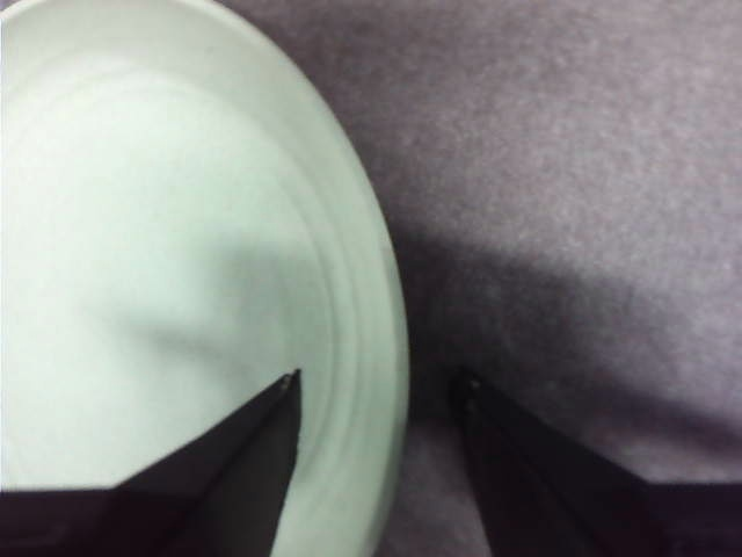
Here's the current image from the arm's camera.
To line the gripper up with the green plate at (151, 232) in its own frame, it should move 2.6 in to the left and 1.2 in up.
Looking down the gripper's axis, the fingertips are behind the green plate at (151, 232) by 1.3 in.
